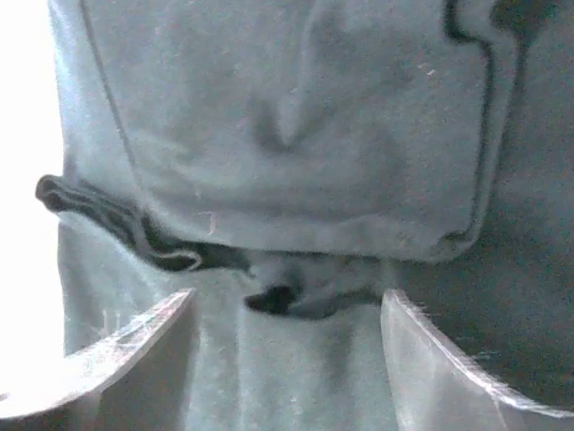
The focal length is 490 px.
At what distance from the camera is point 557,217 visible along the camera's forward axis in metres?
0.13

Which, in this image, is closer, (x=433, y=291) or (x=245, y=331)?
(x=433, y=291)

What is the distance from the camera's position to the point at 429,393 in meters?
0.10

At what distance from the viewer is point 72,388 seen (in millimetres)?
78

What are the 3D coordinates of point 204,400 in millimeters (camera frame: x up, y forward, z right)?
(-94, 241, -42)

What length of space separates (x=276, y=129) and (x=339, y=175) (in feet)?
0.09

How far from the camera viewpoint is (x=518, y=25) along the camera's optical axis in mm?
124

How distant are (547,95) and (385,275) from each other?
7.0cm

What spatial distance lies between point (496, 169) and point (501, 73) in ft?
0.08

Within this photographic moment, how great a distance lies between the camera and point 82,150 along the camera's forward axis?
0.817 ft

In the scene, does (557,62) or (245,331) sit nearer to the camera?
(557,62)

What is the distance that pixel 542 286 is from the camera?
132 mm

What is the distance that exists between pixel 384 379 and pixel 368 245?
0.05 m

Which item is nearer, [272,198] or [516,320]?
[516,320]

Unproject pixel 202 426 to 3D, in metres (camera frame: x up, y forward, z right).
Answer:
(-0.111, 0.248, -0.044)

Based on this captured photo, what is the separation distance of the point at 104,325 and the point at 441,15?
0.786ft

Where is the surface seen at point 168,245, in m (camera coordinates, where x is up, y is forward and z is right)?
(-0.014, 0.214, -0.052)

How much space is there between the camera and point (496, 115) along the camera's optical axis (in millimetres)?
131

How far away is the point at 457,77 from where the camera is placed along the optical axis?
0.13 metres

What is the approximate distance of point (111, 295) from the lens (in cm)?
26.5

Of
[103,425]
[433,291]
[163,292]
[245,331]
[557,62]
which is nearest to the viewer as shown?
[103,425]

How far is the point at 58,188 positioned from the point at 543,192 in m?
0.23

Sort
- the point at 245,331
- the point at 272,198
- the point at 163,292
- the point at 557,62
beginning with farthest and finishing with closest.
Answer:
the point at 163,292, the point at 245,331, the point at 272,198, the point at 557,62
